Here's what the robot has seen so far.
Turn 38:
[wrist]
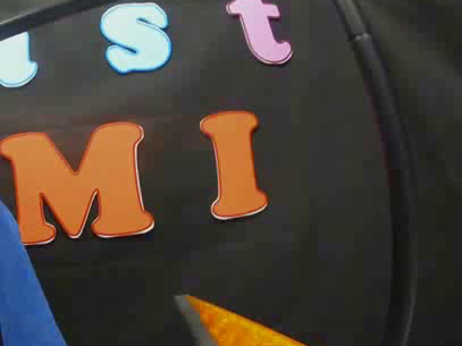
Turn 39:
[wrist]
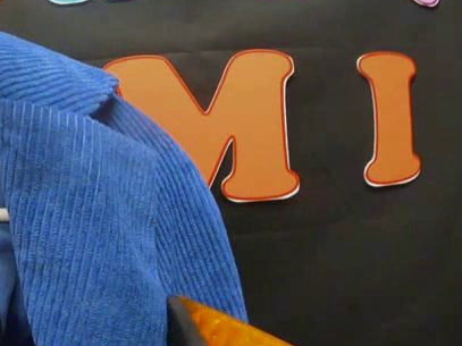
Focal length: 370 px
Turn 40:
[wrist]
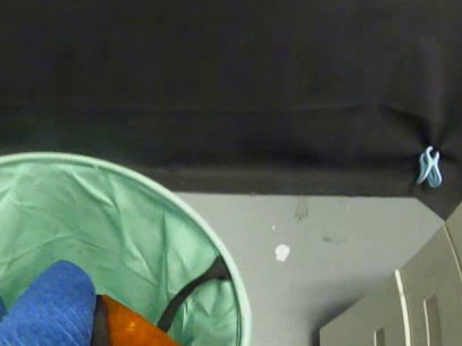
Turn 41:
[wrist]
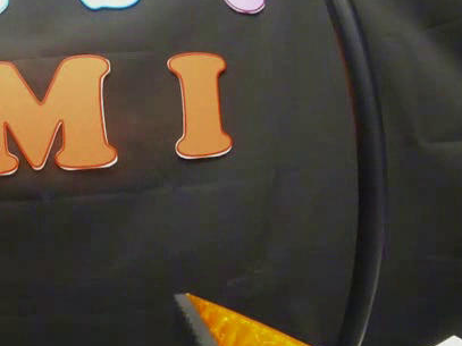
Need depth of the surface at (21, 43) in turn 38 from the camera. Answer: 82.7 cm
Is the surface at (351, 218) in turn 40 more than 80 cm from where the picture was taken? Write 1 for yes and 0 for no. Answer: 1
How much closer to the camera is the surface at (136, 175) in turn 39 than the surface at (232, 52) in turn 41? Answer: 85.5 cm
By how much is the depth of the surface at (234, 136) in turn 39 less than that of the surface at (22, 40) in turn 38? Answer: 15.4 cm
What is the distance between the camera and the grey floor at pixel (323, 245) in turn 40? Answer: 100.9 cm
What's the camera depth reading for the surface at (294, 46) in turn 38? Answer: 115.1 cm
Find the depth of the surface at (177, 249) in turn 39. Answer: 17.1 cm
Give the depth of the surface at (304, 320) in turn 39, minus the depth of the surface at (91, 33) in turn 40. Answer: 11.3 cm
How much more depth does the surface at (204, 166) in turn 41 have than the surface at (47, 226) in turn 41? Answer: 17.6 cm
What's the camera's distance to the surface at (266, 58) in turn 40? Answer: 74.1 cm
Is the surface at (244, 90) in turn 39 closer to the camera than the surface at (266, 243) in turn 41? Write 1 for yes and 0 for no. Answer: 1
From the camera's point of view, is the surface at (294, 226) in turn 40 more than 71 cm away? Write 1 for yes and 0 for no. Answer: 1
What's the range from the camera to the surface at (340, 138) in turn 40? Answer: 96.4 cm
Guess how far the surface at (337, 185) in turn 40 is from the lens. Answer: 109.6 cm
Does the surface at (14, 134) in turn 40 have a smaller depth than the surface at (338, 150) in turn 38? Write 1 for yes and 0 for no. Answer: 1
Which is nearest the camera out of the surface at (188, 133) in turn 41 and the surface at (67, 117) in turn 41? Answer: the surface at (67, 117) in turn 41
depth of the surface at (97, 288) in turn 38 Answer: 81.6 cm
